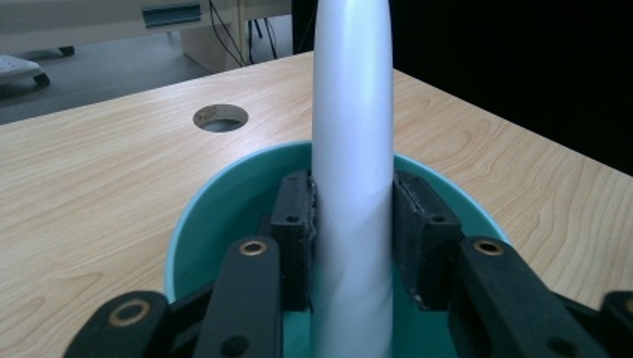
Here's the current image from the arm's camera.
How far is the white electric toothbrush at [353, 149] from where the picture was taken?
The camera is 9 centimeters from the white electric toothbrush at [353, 149].

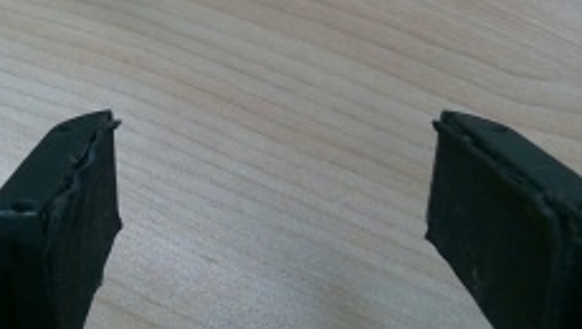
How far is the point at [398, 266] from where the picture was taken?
The camera is 15 centimeters from the point at [398, 266].

